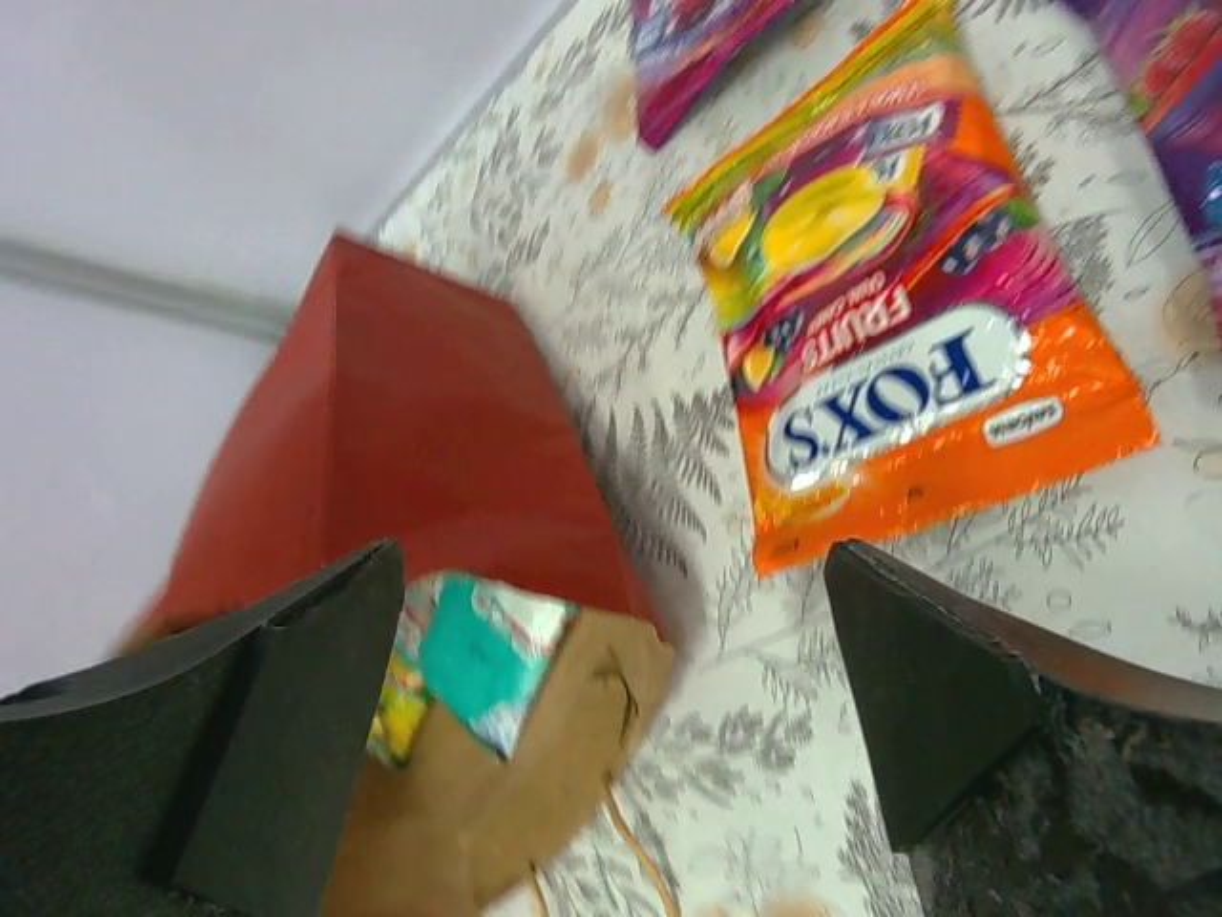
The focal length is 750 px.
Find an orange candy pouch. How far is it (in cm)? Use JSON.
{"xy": [927, 373], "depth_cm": 24.3}
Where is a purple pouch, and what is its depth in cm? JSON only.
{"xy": [1159, 46], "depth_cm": 20.5}
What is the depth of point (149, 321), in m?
0.72
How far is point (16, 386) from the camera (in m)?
0.63
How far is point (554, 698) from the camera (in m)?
0.38
